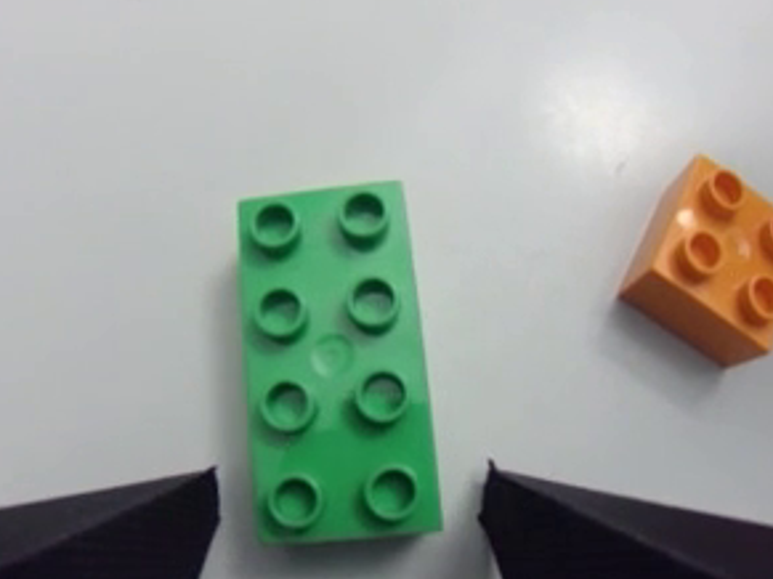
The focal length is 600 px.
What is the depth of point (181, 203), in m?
0.135
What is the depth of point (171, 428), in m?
0.124
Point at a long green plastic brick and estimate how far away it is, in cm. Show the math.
Pixel: (330, 309)
Edge pixels: (316, 192), (351, 538)
Size in the image = √((351 − 316)² + (538 − 192)²) = 348 px
True size ≈ 6.2 cm
Depth = focal length × true size ÷ size in the image = 600 × 6.2 ÷ 348 = 10.7 cm
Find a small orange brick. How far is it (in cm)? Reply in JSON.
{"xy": [707, 282], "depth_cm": 10.1}
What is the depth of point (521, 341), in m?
0.121
